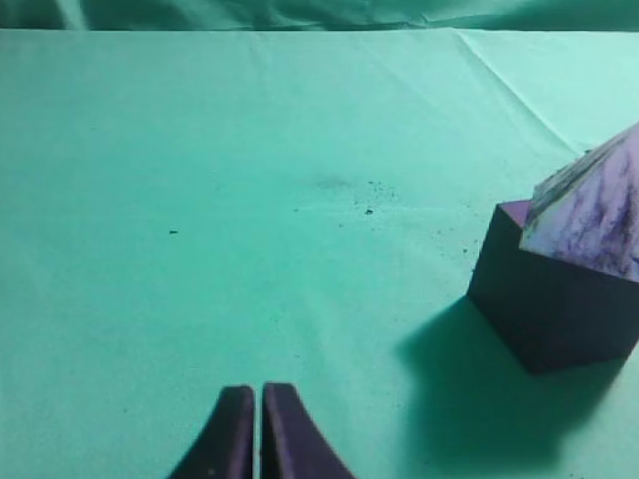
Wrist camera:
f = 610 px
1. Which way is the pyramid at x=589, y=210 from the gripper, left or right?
right
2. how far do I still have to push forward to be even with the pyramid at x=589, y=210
approximately 14.8cm
